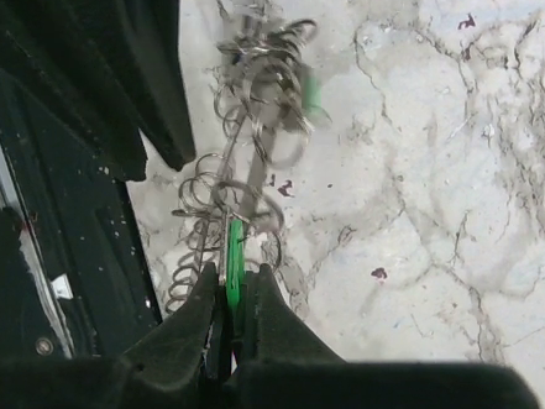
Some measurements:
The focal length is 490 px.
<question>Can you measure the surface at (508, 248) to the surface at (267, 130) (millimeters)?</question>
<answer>Approximately 164 mm.</answer>
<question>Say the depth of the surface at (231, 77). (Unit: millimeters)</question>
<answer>Approximately 274 mm.</answer>
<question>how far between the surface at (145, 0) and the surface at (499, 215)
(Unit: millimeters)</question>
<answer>Approximately 252 mm.</answer>
